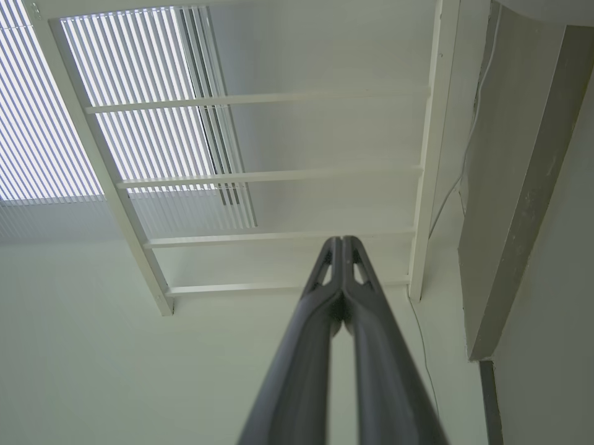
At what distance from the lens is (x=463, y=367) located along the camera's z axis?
0.909 m

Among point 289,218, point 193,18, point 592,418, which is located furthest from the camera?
point 289,218

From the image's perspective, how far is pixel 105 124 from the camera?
849 millimetres

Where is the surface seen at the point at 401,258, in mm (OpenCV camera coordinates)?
(363, 124, 1007)

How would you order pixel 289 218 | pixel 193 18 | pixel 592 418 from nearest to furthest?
pixel 592 418
pixel 193 18
pixel 289 218

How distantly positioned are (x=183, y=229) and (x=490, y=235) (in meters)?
1.022

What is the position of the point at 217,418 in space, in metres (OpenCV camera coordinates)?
(-0.246, 0.614, 0.965)

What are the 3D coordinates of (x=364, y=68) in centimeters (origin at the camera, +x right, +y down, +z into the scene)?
(19.9, -45.1, 86.0)

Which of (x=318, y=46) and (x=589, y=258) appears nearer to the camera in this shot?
(x=589, y=258)

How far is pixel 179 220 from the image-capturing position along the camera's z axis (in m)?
1.149

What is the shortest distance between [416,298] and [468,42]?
779 mm

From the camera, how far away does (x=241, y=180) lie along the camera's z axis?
81.4 centimetres

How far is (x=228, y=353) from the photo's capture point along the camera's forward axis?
40.39 inches

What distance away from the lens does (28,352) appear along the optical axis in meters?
1.129

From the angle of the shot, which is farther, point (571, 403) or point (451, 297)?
point (451, 297)

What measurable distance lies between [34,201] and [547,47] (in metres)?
1.628

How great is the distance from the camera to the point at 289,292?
105.4 cm

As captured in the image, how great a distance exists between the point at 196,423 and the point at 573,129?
126.5 centimetres

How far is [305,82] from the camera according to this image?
899mm

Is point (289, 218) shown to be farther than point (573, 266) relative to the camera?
Yes

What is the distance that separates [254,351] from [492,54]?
1099mm

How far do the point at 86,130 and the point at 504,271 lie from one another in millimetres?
1100

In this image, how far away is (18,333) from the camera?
3.792ft
